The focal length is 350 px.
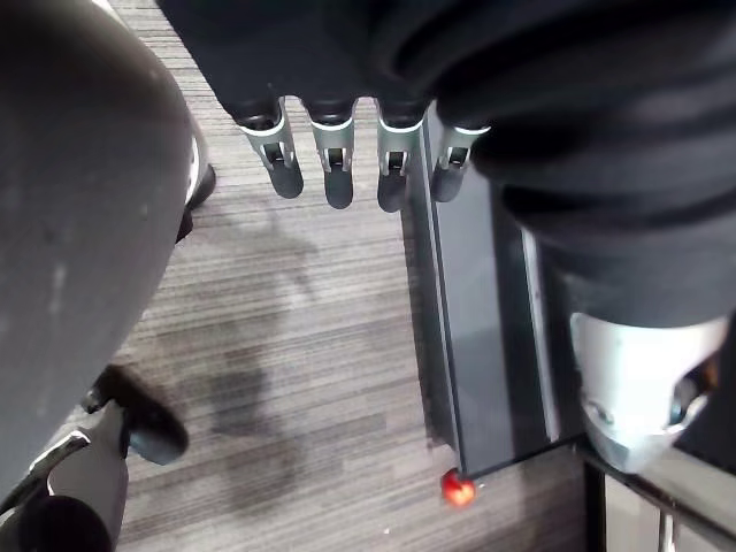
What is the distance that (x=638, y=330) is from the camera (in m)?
0.084

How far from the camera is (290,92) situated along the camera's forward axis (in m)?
0.088

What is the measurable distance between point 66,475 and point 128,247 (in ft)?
1.028

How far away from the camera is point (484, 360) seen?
550mm

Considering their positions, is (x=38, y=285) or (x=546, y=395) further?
(x=546, y=395)

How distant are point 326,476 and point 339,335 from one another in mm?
259

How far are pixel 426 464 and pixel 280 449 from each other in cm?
28.6

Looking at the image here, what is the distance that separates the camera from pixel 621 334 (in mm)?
88

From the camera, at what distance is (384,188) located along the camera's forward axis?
6.59 inches

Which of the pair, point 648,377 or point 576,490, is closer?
point 648,377

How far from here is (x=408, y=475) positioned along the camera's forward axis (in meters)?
0.683

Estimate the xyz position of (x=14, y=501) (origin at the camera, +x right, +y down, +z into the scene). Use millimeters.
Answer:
(-279, 164, 259)

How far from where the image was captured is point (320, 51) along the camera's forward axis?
70 millimetres

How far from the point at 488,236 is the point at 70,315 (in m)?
0.501

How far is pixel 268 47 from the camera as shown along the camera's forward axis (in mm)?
70

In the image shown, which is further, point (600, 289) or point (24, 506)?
point (24, 506)

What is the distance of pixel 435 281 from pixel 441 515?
0.507 m

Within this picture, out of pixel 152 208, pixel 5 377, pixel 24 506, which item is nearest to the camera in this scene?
pixel 5 377

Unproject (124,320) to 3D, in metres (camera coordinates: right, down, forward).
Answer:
(-0.101, 0.013, 0.139)

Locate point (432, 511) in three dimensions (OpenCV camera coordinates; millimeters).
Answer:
(106, 450, 704)

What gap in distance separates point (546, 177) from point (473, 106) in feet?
0.059

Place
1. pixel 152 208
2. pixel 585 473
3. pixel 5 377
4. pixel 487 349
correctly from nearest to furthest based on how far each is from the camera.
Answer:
pixel 5 377 < pixel 152 208 < pixel 487 349 < pixel 585 473

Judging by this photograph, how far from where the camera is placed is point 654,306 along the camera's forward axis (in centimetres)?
7.7
